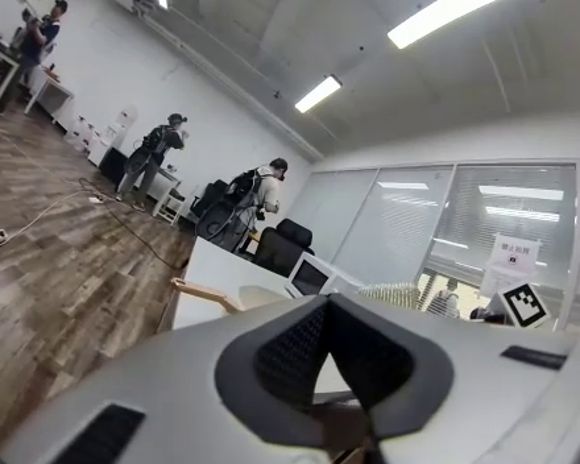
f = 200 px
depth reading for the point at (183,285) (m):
0.46
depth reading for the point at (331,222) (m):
2.94
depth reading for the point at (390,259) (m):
1.82
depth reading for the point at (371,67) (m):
2.20
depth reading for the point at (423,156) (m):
1.95
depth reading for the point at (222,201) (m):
2.08
